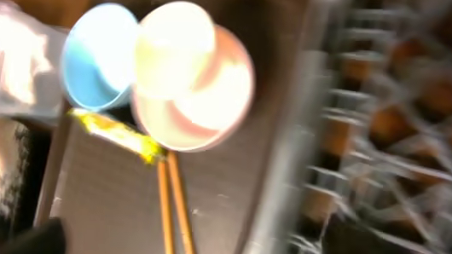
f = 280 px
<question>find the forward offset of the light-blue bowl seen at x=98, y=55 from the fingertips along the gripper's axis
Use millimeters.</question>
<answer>305 millimeters</answer>
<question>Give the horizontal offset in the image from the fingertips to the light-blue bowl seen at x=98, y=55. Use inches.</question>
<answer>left: 4.8 inches</answer>
